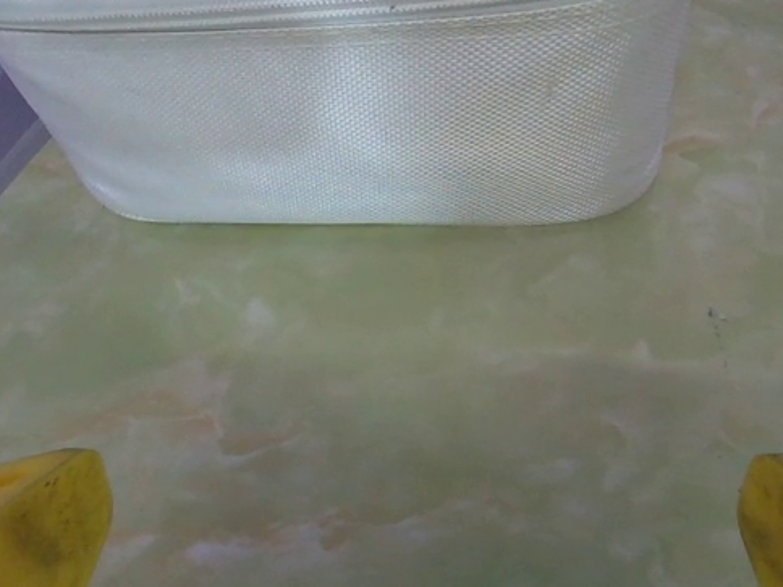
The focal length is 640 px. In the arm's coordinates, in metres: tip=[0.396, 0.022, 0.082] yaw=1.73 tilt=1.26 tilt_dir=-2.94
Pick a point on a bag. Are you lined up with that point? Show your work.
Bag: at (245, 41)
Where the gripper would land if lowered straight down: (455, 577)
Error right in the picture ≈ -0.047 m
Error up in the picture ≈ 0.108 m
Picture right, in the arm's axes = (cos(yaw), sin(yaw)) = (cos(1.73), sin(1.73)) = (-0.159, 0.987)
Picture up, in the arm's axes = (-sin(yaw), cos(yaw)) = (-0.987, -0.159)
Move = error right * picture right + error up * picture up = -0.047 * (-0.159, 0.987) + 0.108 * (-0.987, -0.159) = (-0.099, -0.064) m
New position = tip + move = (0.396, 0.022) + (-0.099, -0.064) = (0.297, -0.042) m
Distance to move = sqrt((-0.099)^2 + (-0.064)^2) = 0.118 m
Lined up (within 0.02 m)? 0.118 >= 0.02, so no
